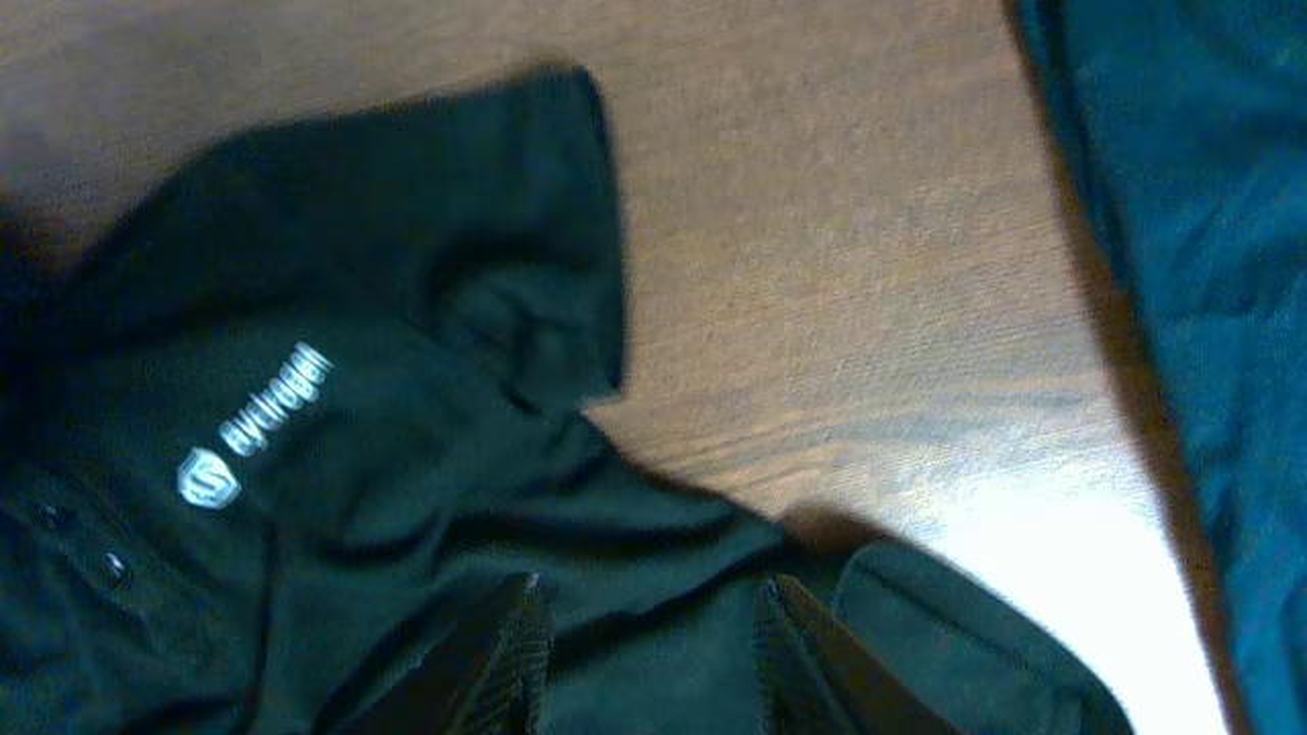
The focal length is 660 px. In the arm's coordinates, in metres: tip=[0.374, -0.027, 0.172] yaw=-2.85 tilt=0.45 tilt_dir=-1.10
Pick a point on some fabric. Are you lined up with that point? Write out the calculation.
Fabric: at (1173, 74)
Where the gripper would land: (686, 455)
Error right in the image: about 0.179 m
Error up in the image: about 0.146 m
Image right, in the arm's axes = (cos(yaw), sin(yaw)) = (cos(-2.85), sin(-2.85)) = (-0.958, -0.287)
Image up, in the arm's axes = (-sin(yaw), cos(yaw)) = (0.287, -0.958)
Move = error right * image right + error up * image up = 0.179 * (-0.958, -0.287) + 0.146 * (0.287, -0.958) = (-0.130, -0.191) m
New position = tip + move = (0.374, -0.027) + (-0.130, -0.191) = (0.244, -0.218) m
Distance to move = sqrt((-0.130)^2 + (-0.191)^2) = 0.231 m
Lined up (within 0.02 m)? 0.231 >= 0.02, so no
